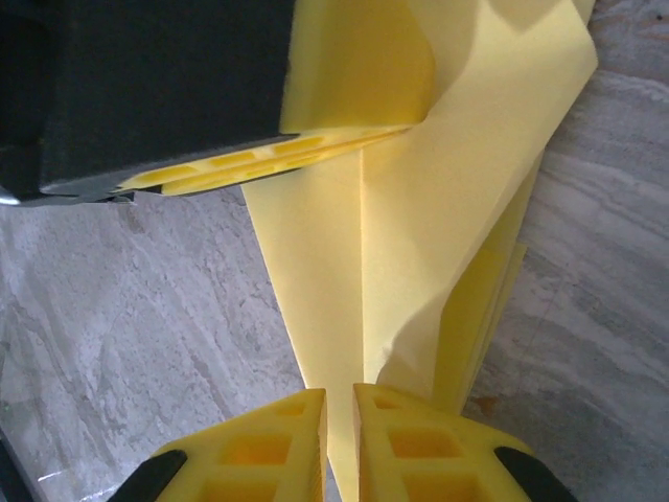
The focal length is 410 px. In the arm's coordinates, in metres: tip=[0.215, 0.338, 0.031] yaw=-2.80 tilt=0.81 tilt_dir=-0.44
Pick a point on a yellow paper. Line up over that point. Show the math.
Yellow paper: pixel (370, 235)
Going straight down, the gripper lands at: (353, 401)
Error right in the picture ≈ 0.006 m
Error up in the picture ≈ 0.039 m
Picture right, in the arm's axes = (cos(yaw), sin(yaw)) = (cos(-2.80), sin(-2.80)) = (-0.942, -0.335)
Picture up, in the arm's axes = (-sin(yaw), cos(yaw)) = (0.335, -0.942)
Move = error right · picture right + error up · picture up = 0.006 · (-0.942, -0.335) + 0.039 · (0.335, -0.942) = (0.007, -0.039) m
Goal = tip + move = (0.215, 0.338) + (0.007, -0.039) = (0.222, 0.299) m
Length of the move = √(0.007² + (-0.039)²) = 0.040 m
Lined up before the move (within 0.02 m)? 0.040 ≥ 0.02, so no
